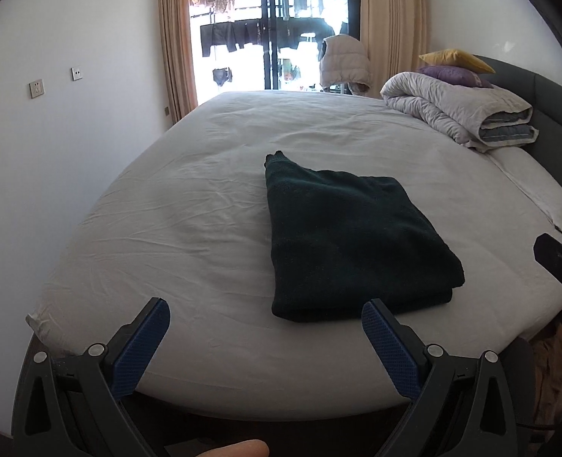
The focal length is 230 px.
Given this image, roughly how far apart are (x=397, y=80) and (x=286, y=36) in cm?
228.8

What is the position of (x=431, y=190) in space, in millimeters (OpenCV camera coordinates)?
(470, -120, 613)

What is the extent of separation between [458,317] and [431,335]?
0.078 m

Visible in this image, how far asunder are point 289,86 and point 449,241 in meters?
3.530

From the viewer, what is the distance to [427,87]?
1136mm

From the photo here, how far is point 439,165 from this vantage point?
2.501 feet

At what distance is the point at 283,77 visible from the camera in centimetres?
310.8

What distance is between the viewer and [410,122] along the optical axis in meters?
1.208

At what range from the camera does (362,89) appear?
2484 mm

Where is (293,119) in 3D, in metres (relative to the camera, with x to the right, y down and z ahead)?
(0.065, -0.516, 1.020)

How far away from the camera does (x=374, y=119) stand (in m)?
1.160

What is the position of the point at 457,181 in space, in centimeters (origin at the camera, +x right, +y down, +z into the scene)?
(65.1, -17.6, 66.8)

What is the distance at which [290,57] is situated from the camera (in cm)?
288.9

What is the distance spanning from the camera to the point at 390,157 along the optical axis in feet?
2.548

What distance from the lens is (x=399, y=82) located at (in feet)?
4.468
